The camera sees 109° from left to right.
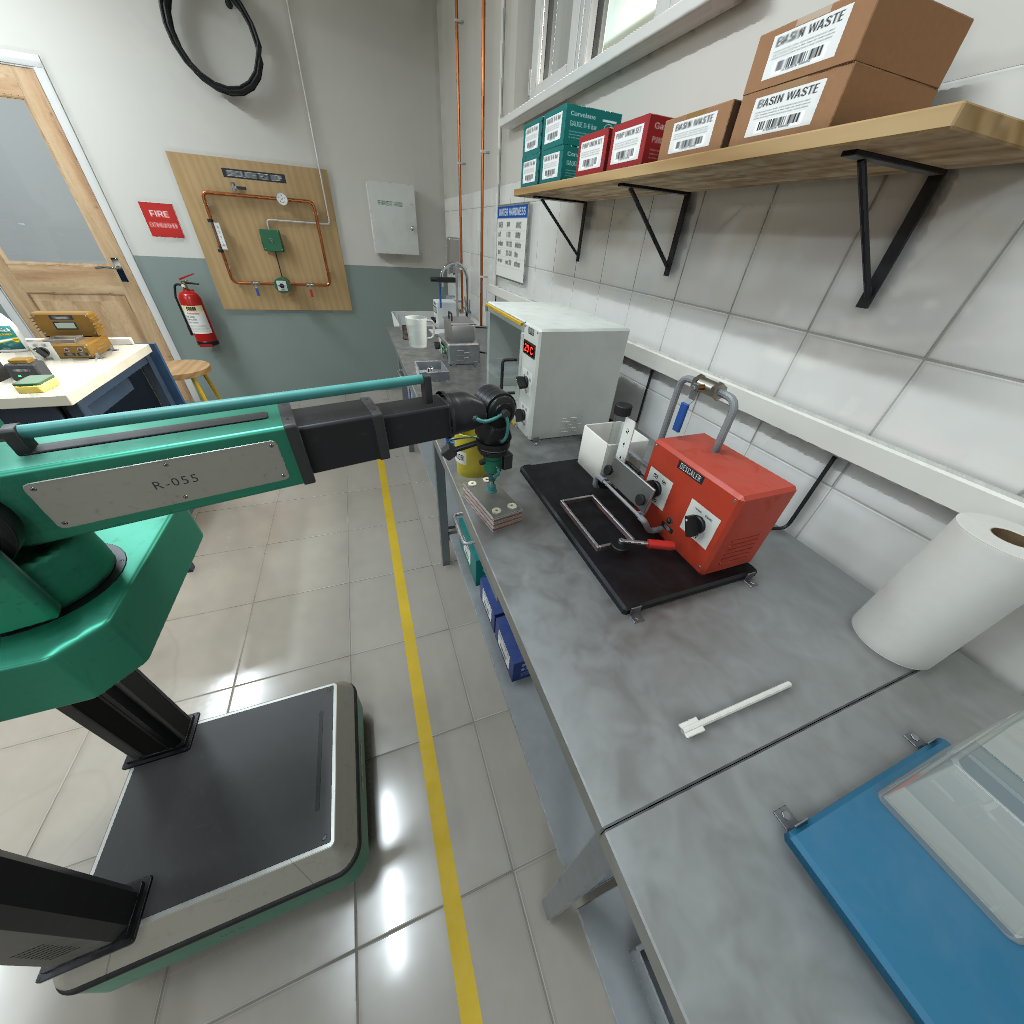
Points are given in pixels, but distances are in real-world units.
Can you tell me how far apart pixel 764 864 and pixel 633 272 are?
139.7cm

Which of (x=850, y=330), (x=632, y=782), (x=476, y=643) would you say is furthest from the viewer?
(x=476, y=643)

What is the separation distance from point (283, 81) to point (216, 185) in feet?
2.71

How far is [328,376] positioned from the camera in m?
3.59

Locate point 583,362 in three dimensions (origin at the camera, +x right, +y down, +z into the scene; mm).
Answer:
(201, -420, 1014)

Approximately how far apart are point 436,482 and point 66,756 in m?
1.46

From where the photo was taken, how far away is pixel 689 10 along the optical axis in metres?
0.80

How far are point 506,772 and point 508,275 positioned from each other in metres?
2.36

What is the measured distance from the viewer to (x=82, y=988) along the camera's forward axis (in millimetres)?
700

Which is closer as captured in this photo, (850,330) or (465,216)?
(850,330)

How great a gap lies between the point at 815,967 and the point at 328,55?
438.1 centimetres

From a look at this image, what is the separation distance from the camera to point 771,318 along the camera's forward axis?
31.49 inches

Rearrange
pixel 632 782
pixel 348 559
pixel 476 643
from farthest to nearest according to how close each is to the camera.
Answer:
pixel 348 559, pixel 476 643, pixel 632 782

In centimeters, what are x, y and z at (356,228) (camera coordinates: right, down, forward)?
(-130.1, -237.1, 301.6)

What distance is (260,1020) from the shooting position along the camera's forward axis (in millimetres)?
783

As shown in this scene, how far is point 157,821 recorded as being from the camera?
2.760ft

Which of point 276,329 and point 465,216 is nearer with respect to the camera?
point 465,216

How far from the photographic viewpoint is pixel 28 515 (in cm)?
39.3

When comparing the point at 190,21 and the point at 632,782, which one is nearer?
the point at 632,782

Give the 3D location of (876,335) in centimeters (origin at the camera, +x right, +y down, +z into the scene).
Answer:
(64.8, -31.4, 64.1)

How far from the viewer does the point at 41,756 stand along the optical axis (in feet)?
3.71

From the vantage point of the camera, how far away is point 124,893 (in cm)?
71.0

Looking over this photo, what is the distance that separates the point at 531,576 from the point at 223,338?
153.49 inches
